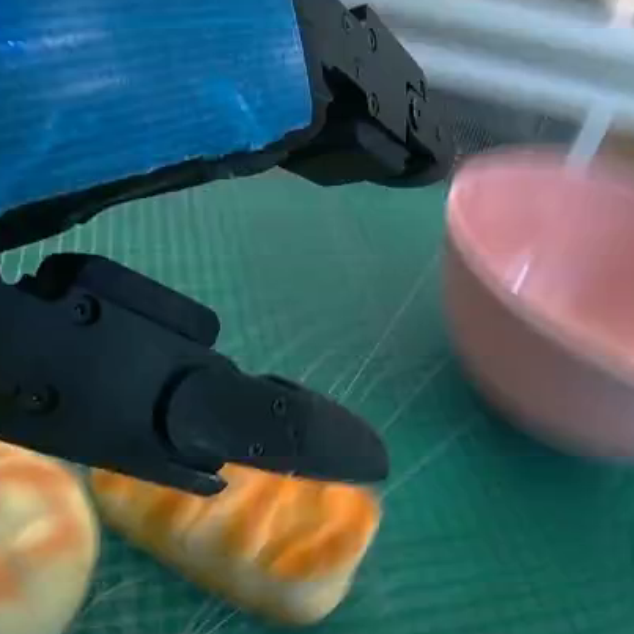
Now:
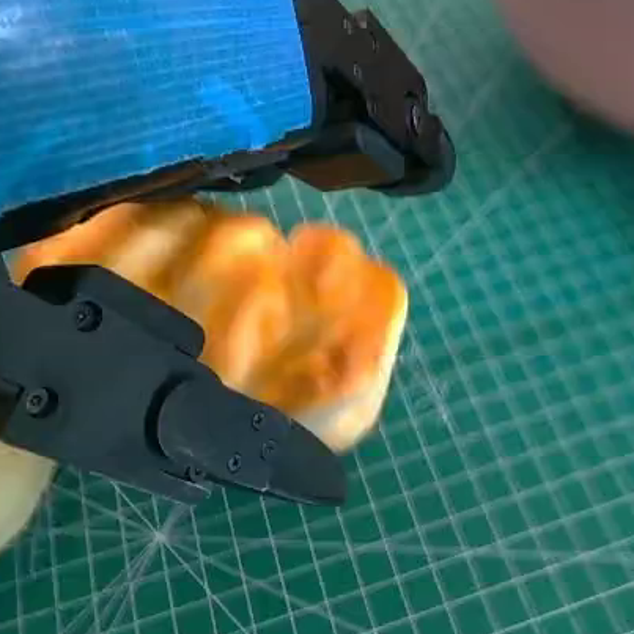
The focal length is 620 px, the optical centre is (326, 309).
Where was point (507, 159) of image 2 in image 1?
[437, 432]
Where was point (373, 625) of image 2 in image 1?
out of view
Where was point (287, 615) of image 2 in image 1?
out of view
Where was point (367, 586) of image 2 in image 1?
out of view
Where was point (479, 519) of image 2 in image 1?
out of view
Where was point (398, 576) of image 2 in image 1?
out of view
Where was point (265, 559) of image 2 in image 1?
out of view
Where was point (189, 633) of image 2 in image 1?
out of view
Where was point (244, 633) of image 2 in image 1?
out of view
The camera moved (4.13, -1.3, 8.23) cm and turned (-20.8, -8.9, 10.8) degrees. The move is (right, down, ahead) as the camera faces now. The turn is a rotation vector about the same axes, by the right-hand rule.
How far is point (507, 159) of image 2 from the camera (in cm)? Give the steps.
In image 1: (437, 432)
Lens distortion: small
With the camera's turn undone = (437, 432) rotated by (20.8, 8.9, -10.8) degrees = (541, 172)
Parallax in x = 541 - 507 = 34 px
Pixels from centre = 541 - 326 = 215 px
Depth = (focal length · move right - pixels from centre · move ahead) / parallax = (620 · 4.13 - 215 · 8.23) / 34 = (2560.6 - 1769.45) / 34 = 791.15 / 34 = 23.3 cm
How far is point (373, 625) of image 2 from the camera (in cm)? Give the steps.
In image 1: out of view, so can't triangulate
Depth by eye ≈ 15.3 cm
